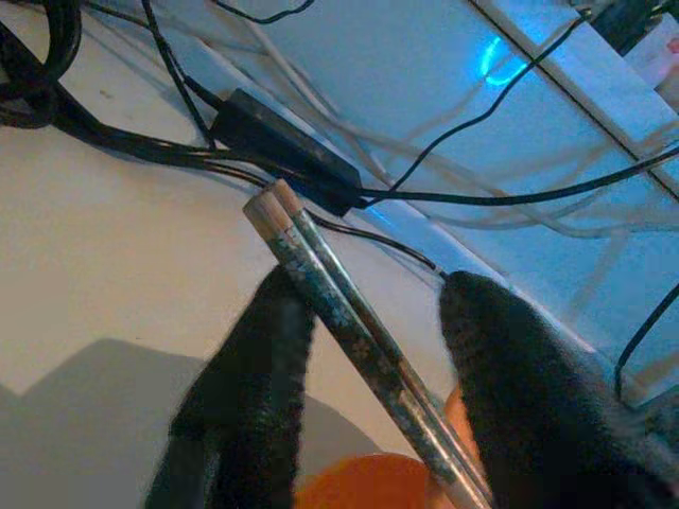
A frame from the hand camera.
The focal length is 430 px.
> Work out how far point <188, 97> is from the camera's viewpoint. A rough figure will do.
roughly 13in
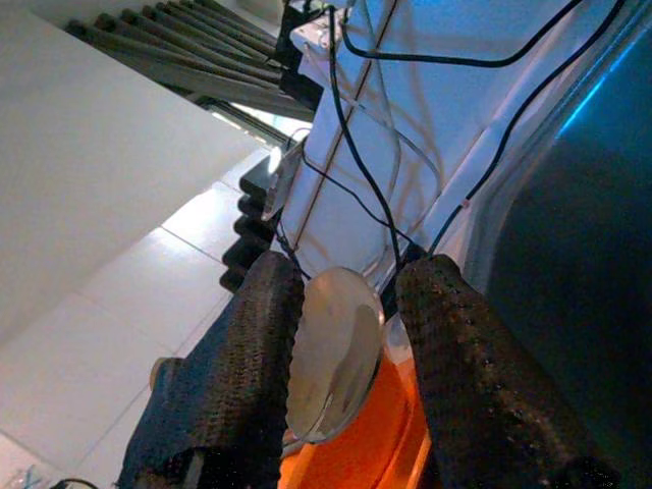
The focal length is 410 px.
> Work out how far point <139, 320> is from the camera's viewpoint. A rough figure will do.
roughly 37in
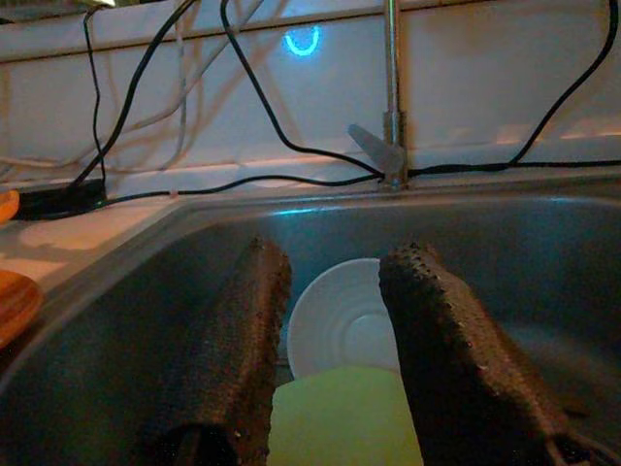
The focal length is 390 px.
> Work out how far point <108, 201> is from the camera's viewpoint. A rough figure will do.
roughly 21in
